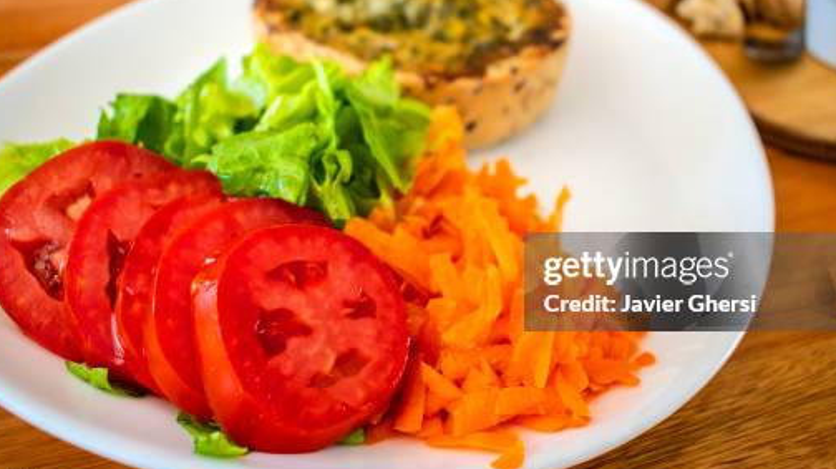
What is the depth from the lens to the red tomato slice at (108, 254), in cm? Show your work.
Edge pixels: (169, 169), (90, 366)
True size parallel to the image plane ≈ 6.4 cm
Apparent size = √((169 − 90)² + (366 − 169)²) = 212 px
Focal length ≈ 1400 px
Depth = focal length × true size / apparent size = 1400 × 6.4 / 212 = 42.3 cm
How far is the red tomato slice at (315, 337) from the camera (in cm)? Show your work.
Edge pixels: (301, 223), (301, 453)
True size parallel to the image plane ≈ 6.7 cm
Apparent size = 453 − 223 = 230 px
Depth = focal length × true size / apparent size = 1400 × 6.7 / 230 = 40.8 cm
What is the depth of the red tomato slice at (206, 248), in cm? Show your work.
Edge pixels: (285, 201), (167, 400)
True size parallel to the image plane ≈ 6.7 cm
Apparent size = √((285 − 167)² + (400 − 201)²) = 231 px
Depth = focal length × true size / apparent size = 1400 × 6.7 / 231 = 40.6 cm
